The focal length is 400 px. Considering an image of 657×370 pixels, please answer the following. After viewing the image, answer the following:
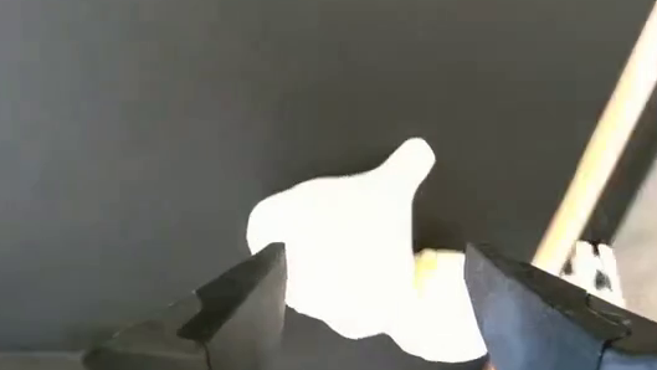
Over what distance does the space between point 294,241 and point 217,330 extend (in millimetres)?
72

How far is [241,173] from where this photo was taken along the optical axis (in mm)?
152

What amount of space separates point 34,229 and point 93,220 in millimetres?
21

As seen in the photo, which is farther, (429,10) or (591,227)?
(591,227)

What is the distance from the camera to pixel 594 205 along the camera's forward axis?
0.182 metres

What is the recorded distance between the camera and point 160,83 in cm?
13.5

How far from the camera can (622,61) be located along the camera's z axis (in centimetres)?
15.5

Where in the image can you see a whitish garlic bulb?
(350, 260)

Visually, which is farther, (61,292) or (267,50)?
(61,292)

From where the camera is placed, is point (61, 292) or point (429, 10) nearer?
point (429, 10)

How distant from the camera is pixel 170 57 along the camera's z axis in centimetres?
13.2

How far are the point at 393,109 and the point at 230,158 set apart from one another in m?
0.063

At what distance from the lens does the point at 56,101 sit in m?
0.132

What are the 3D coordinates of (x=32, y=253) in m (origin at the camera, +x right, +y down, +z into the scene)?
(-0.111, 0.026, 0.153)

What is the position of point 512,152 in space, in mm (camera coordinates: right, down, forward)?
(76, -14, 164)

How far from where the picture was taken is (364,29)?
13.7cm

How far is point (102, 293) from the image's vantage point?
0.164 metres

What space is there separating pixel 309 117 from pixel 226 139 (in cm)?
3.1
